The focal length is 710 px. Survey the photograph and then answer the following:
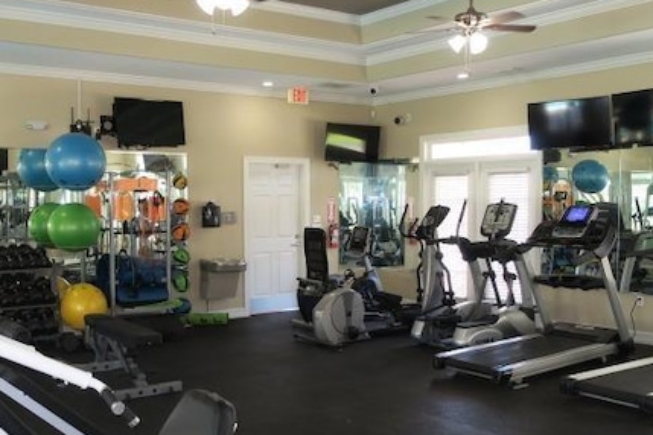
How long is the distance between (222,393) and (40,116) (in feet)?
13.0

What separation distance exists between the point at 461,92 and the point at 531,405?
494 cm

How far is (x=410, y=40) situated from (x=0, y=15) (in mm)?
4272

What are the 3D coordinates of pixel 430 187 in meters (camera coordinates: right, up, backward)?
(1.39, 0.39, -9.72)

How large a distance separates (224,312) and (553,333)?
156 inches

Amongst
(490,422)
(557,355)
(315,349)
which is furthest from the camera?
(315,349)

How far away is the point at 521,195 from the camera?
8.61 meters

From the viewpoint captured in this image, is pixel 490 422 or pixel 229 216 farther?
pixel 229 216

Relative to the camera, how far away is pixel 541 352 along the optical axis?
625 cm

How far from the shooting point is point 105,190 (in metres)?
7.90

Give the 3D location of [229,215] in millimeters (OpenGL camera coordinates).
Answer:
(-1256, 27, -9133)

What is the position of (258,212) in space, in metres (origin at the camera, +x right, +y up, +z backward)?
(-0.92, 0.07, -9.51)

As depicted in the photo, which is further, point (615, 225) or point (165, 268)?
point (165, 268)

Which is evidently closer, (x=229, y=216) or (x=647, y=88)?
(x=647, y=88)

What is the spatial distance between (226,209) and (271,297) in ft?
4.64

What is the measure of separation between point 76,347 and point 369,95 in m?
5.31

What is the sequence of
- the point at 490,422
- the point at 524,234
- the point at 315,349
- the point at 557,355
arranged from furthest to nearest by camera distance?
the point at 524,234
the point at 315,349
the point at 557,355
the point at 490,422

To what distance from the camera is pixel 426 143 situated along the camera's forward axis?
9.72 meters

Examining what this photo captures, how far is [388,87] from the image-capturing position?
9.38 meters

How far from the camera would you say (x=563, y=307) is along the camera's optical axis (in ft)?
26.8

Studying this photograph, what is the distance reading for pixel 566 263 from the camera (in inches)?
313

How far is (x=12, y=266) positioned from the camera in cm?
694

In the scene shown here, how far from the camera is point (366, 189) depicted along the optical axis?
10.2m
